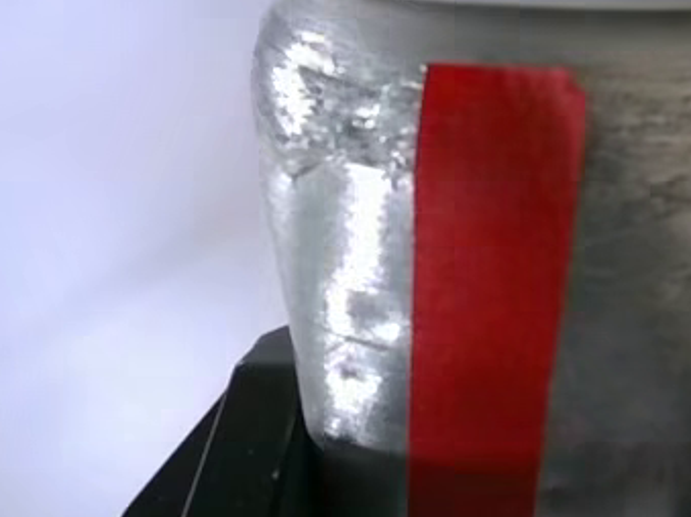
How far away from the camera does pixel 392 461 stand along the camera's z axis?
62 mm

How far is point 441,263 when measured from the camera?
55 mm

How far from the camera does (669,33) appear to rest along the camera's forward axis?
52 mm

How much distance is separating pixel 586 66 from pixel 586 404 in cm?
2.3

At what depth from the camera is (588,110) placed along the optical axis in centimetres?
5.2

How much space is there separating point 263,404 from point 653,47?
0.043 meters

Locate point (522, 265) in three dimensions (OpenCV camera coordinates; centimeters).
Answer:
(1.2, 0.1, 5.3)

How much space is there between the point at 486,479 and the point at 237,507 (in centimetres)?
1.9

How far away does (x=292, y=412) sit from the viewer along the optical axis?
7.1cm

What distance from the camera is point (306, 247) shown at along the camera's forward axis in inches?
2.45

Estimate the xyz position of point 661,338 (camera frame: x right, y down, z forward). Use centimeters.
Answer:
(2.2, 0.6, 5.5)

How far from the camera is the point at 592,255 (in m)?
0.053

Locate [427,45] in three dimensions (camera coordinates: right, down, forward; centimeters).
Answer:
(0.5, -1.4, 5.5)

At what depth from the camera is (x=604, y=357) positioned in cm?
5.5

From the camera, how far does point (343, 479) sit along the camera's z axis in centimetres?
6.7
